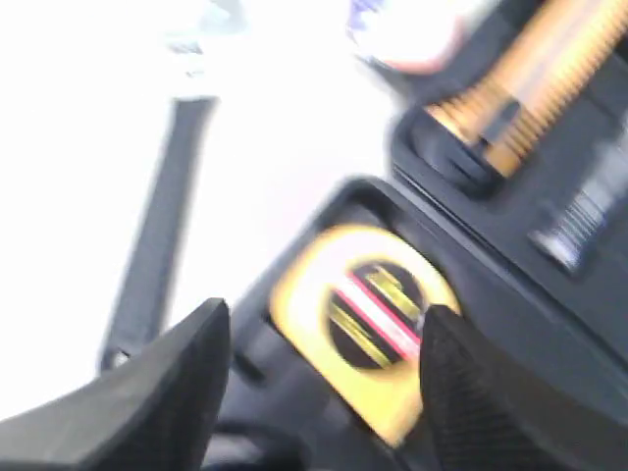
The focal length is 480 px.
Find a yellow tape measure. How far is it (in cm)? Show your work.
Position in the image: (349, 303)
Edge pixels: (323, 375), (432, 267)
Apparent size = sqrt((432 - 323)**2 + (375 - 267)**2) = 153 px
Real size ~ 5.6 cm
Depth = focal length * real size / apparent size = 480 * 5.6 / 153 = 17.6 cm
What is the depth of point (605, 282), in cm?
18.3
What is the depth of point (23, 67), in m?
0.238
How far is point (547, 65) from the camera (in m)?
0.205
